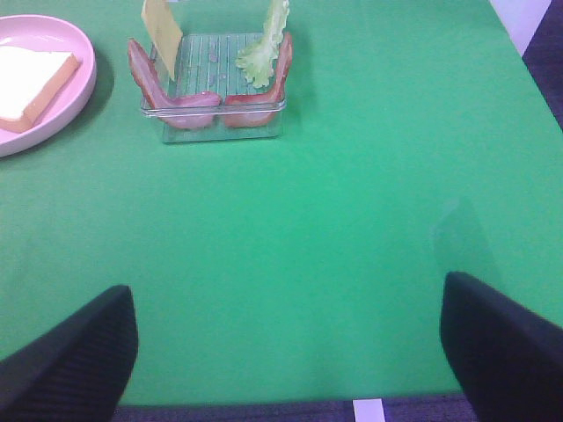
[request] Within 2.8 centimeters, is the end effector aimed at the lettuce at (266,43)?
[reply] Nope.
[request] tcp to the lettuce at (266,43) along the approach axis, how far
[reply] 41.1 centimeters in the pointing direction.
